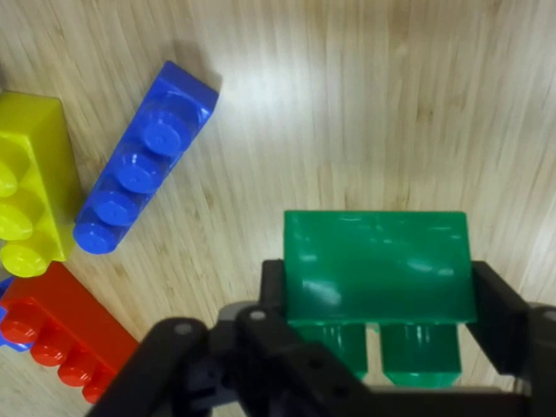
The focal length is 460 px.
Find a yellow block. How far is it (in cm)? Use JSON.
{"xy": [18, 168], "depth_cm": 24.2}
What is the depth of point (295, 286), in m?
0.15
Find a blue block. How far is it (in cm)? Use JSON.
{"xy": [175, 111], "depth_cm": 22.9}
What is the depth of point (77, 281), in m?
0.38
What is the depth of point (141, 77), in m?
0.25
